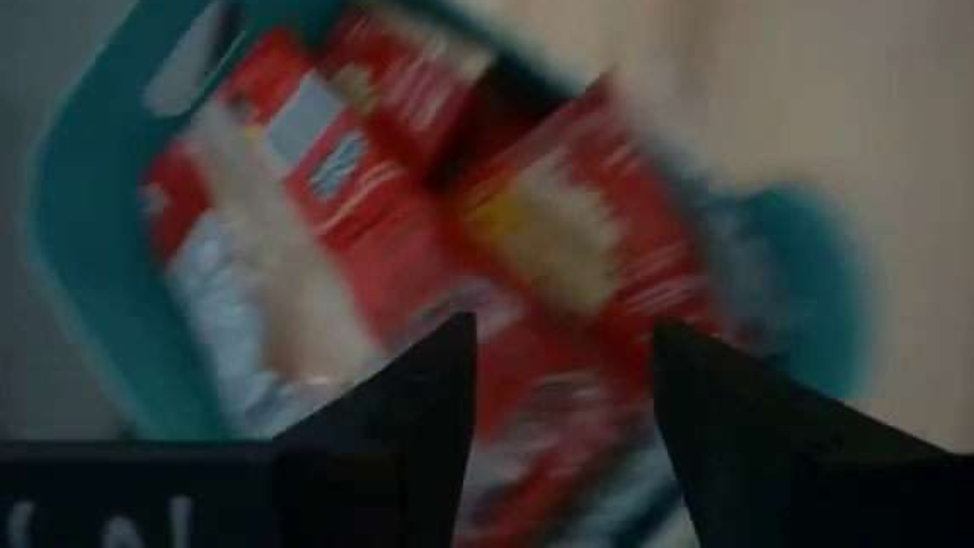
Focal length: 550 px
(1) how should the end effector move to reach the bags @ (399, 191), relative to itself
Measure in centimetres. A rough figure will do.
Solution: Go 5cm left, 2cm up and 6cm forward.
